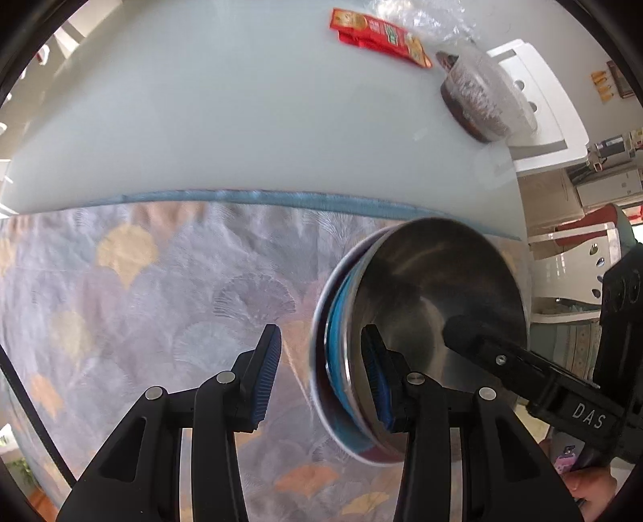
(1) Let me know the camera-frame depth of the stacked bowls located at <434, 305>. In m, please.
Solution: 0.166 m or so.
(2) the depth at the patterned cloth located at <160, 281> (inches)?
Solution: Close to 5.6 in.
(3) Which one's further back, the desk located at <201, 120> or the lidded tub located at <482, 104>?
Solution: The lidded tub, I'd say.
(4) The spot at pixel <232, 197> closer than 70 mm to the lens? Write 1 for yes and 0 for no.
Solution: 0
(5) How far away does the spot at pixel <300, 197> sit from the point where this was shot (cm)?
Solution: Roughly 17.9 cm from the viewpoint.
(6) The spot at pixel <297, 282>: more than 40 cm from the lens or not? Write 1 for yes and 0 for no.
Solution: 0
